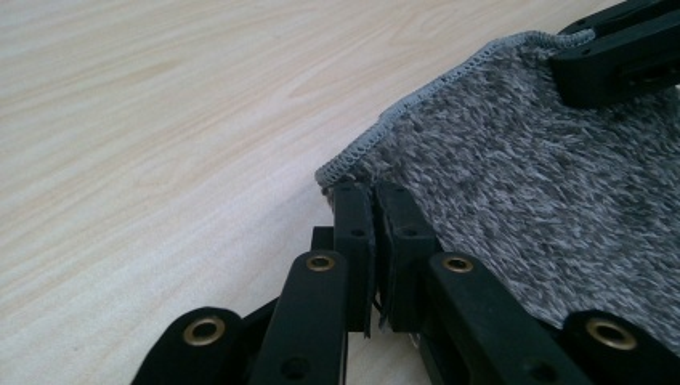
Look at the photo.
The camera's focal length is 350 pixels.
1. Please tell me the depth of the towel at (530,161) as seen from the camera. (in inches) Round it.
5 inches
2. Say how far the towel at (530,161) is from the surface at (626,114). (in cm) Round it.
6 centimetres
